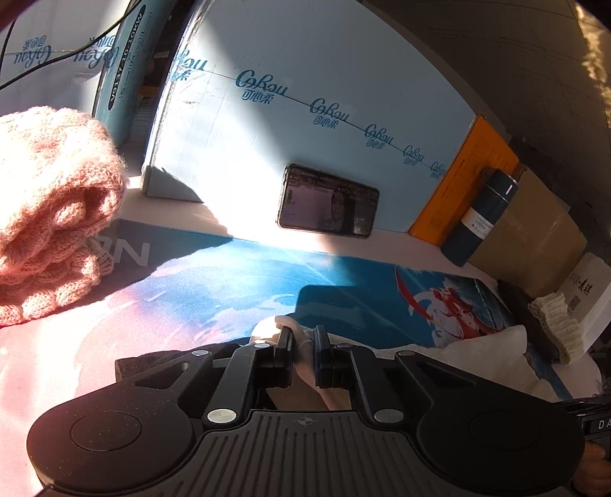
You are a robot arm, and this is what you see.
Seen from the camera, which is farther off, the large light-blue carton near 306,96 or the spot at 428,112?

spot at 428,112

Seen from the camera, which is farther off, the spot at 202,221 or the phone near 328,203?

phone near 328,203

Seen from the camera, which is farther off, the spot at 160,121 or the dark bottle near 481,214?

dark bottle near 481,214

Seen from the camera, which is farther off, the spot at 524,300 or the spot at 169,104?

spot at 524,300

Seen from the camera, which is farther off, the orange box near 458,184 or the spot at 95,352?

orange box near 458,184

Not the pixel distance, the real one: how far is the phone near 328,203 from the large light-blue carton near 306,96? Answer in inches. Just the number.

5.4

